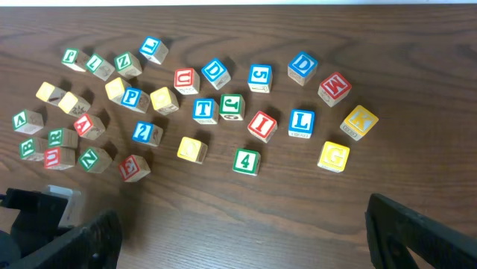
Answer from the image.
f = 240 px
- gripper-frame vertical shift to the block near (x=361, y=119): 3.9 cm down
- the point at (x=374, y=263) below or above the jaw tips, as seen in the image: below
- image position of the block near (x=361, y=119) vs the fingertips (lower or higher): higher
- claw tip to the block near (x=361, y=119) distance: 26.5 cm
